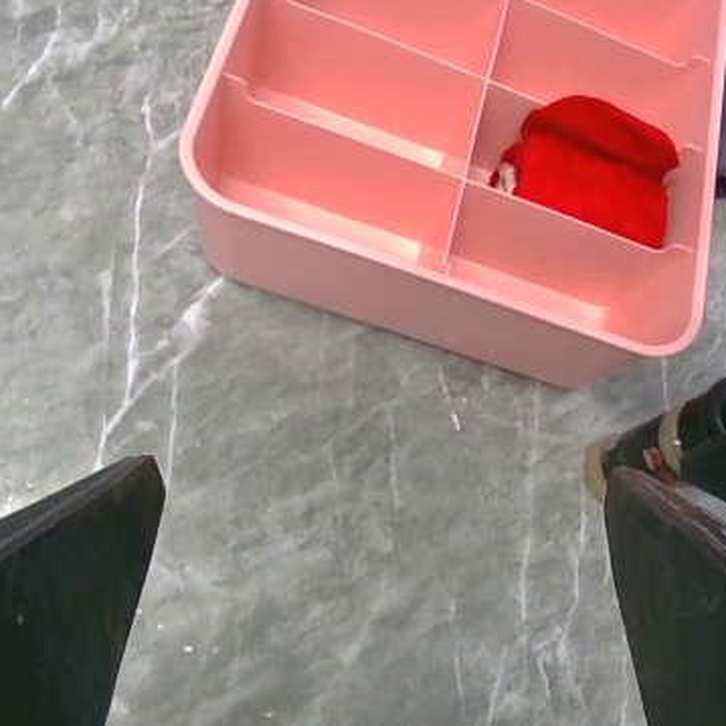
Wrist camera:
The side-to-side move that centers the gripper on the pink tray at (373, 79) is 0.019 m left.
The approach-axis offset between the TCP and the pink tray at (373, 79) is 0.291 m.
